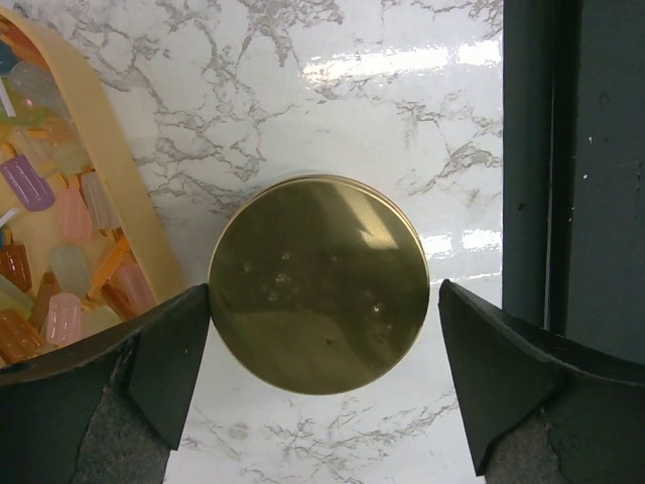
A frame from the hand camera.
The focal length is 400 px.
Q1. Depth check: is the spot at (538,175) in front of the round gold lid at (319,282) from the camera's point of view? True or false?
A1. false

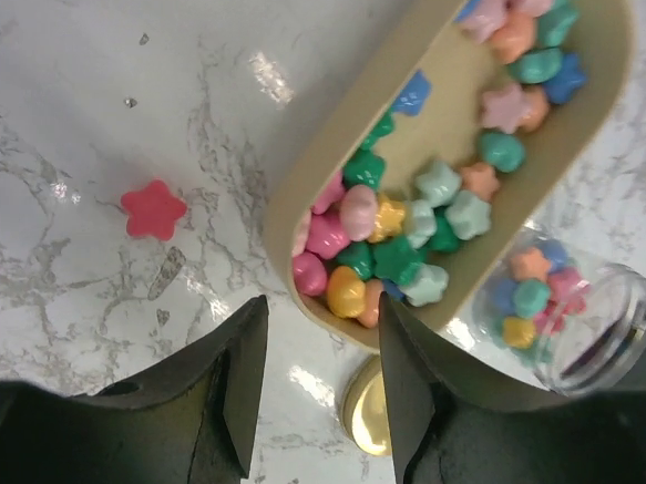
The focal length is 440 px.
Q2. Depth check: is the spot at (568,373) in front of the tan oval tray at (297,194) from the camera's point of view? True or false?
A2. false

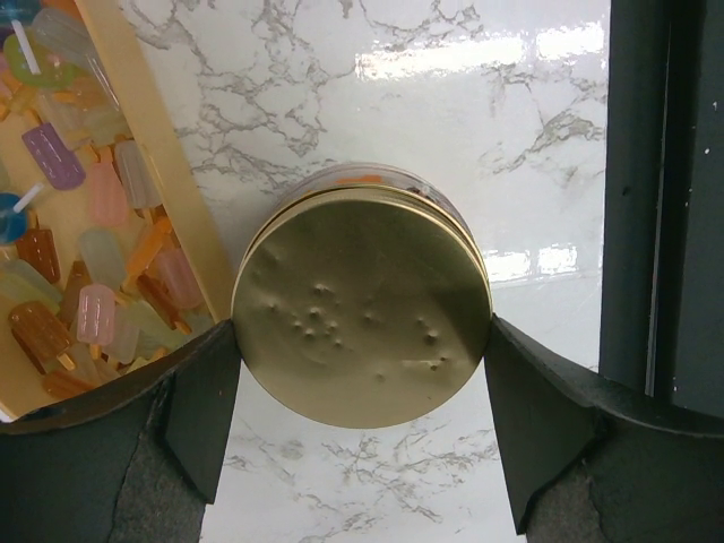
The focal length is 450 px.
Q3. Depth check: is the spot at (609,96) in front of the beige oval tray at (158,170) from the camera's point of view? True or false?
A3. false

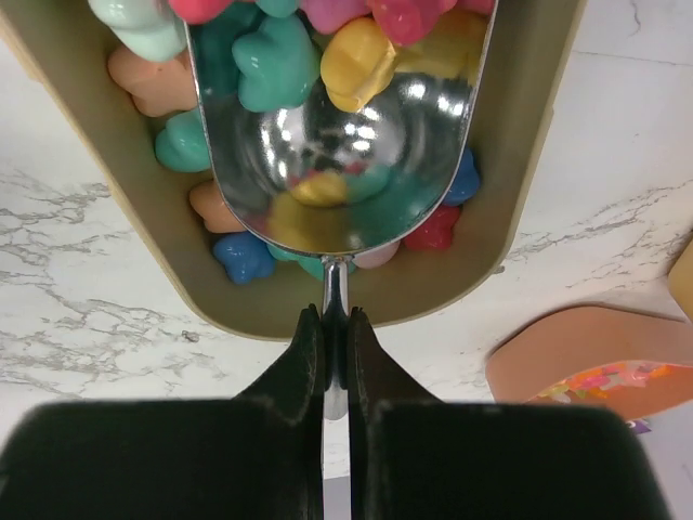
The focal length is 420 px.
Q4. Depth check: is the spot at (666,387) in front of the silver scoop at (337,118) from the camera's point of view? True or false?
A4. false

